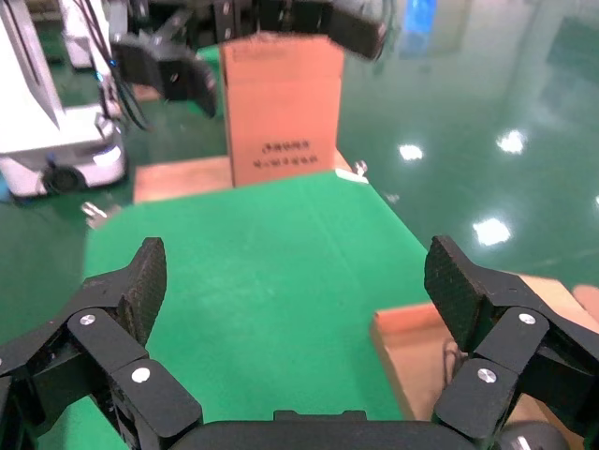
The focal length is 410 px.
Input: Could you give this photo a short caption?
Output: A black robot gripper faces a green-covered work surface with cardboard boxes at its edges.
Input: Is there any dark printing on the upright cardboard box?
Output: Yes, there are dark printed characters near the bottom of its front.
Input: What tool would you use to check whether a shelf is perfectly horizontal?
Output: A spirit level.
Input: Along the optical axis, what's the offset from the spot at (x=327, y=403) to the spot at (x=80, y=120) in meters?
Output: 1.51 metres.
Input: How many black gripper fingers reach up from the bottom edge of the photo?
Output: Two.
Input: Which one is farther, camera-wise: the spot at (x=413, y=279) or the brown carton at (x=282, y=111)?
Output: The brown carton at (x=282, y=111).
